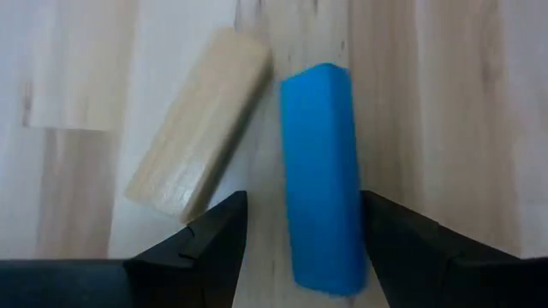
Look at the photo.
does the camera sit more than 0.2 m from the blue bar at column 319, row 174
no
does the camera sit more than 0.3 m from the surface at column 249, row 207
no
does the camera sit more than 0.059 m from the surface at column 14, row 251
yes
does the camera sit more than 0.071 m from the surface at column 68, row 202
yes
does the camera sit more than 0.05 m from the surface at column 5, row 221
yes
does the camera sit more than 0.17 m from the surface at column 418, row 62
no
